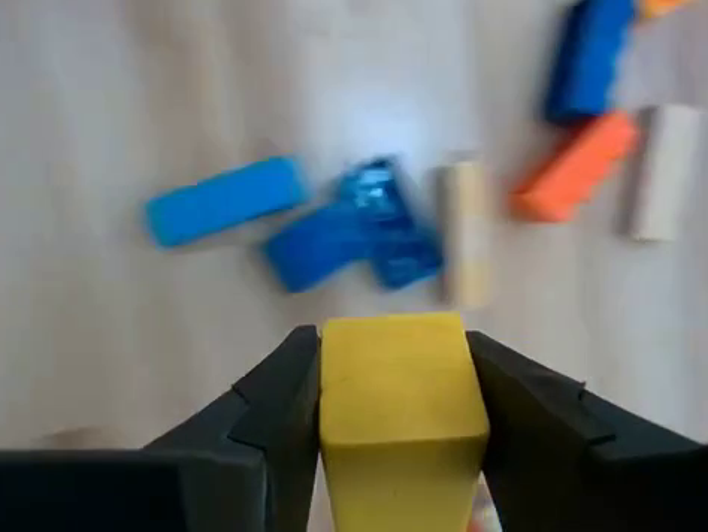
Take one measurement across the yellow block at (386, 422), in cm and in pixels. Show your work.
Physical size ~ 2.9 cm
Endpoints: (320, 422), (487, 422)
Size in the image = 487 - 320 = 167 px
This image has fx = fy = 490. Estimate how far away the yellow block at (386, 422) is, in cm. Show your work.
Depth = focal length * physical size / size in the image = 490 * 2.9 / 167 = 8.5 cm
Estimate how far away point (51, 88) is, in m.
0.240
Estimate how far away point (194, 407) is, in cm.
26.2
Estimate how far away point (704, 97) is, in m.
0.282
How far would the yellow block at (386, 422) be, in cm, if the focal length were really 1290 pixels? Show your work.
Depth = focal length * physical size / size in the image = 1290 * 2.9 / 167 = 22.4 cm
